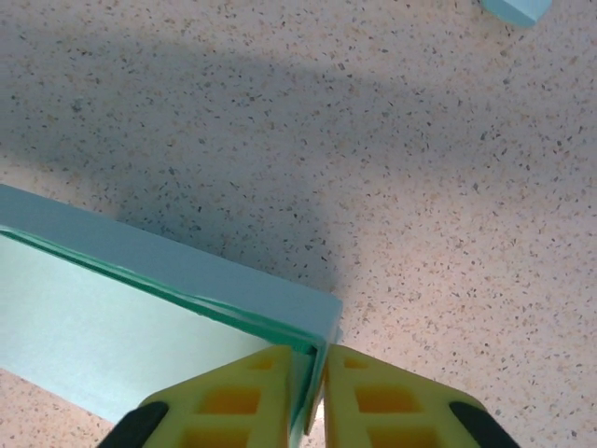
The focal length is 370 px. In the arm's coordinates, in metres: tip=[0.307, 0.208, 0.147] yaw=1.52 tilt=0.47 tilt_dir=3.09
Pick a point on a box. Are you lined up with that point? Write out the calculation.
Box: pixel (131, 308)
Going straight down, the gripper lands at: (305, 285)
Offset right in the picture ≈ -0.056 m
Offset up in the picture ≈ 0.009 m, ignoring height (the point only appears below the landing spot because of the viewpoint)
Picture right, in the arm's axes = (cos(yaw), sin(yaw)) = (cos(1.52), sin(1.52)) = (0.051, 0.999)
Picture up, in the arm's axes = (-sin(yaw), cos(yaw)) = (-0.999, 0.051)
Move = offset right × picture right + offset up × picture up = -0.056 × (0.051, 0.999) + 0.009 × (-0.999, 0.051) = (-0.012, -0.055) m
Goal = tip + move = (0.307, 0.208) + (-0.012, -0.055) = (0.295, 0.153) m
Distance to move = √((-0.012)² + (-0.055)²) = 0.056 m
Lined up (within 0.02 m)? 0.056 ≥ 0.02, so no
